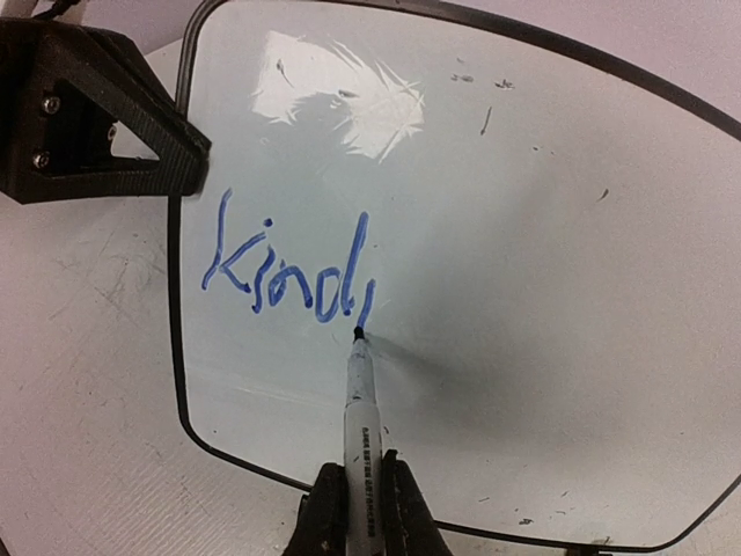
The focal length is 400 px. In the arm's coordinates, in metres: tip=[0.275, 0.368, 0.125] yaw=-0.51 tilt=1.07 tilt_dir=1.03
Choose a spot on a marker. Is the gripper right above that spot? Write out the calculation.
Marker: pixel (361, 417)
Where the gripper would land: (370, 480)
Gap right in the image ≈ -0.002 m
Gap up in the image ≈ 0.016 m
Image right, in the arm's axes = (cos(yaw), sin(yaw)) = (cos(-0.51), sin(-0.51)) = (0.873, -0.488)
Image up, in the arm's axes = (-sin(yaw), cos(yaw)) = (0.488, 0.873)
Move = gap right × image right + gap up × image up = -0.002 × (0.873, -0.488) + 0.016 × (0.488, 0.873) = (0.006, 0.015) m
Target = tip + move = (0.275, 0.368) + (0.006, 0.015) = (0.281, 0.383) m
Length of the move = √(0.006² + 0.015²) = 0.016 m
Lined up (within 0.02 m)? 0.016 < 0.02, so yes
